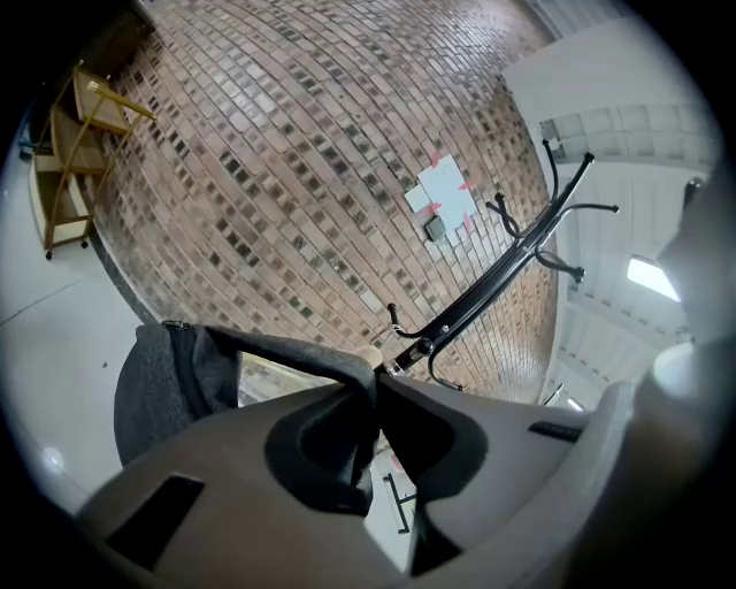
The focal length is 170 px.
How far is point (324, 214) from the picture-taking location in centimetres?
60.3

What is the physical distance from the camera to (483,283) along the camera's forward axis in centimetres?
30.7

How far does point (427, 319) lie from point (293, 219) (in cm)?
77.8

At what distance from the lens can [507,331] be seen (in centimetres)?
115.2

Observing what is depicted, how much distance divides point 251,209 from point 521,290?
1.640 meters

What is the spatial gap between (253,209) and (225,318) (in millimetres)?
480

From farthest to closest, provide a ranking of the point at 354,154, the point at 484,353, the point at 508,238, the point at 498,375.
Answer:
1. the point at 498,375
2. the point at 484,353
3. the point at 508,238
4. the point at 354,154

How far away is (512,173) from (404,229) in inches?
31.05

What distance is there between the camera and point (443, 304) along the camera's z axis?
882 millimetres

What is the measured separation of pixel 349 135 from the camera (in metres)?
0.513

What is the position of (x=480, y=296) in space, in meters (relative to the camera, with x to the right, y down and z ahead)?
(0.211, 0.005, 0.298)

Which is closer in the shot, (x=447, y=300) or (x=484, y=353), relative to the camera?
(x=447, y=300)

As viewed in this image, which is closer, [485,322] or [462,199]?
[462,199]

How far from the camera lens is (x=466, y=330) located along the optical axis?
1.004 meters

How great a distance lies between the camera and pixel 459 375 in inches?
46.36

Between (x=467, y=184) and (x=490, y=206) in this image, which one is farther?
(x=467, y=184)

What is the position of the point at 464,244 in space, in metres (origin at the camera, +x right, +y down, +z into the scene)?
(0.470, -0.245, 0.784)

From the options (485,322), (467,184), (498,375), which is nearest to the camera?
(467,184)

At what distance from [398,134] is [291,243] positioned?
2.001 feet

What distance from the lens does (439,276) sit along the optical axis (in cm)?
81.5

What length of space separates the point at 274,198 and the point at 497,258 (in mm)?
1147

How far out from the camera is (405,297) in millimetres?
811

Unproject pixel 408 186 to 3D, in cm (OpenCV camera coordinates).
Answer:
(16.0, -43.4, 63.1)
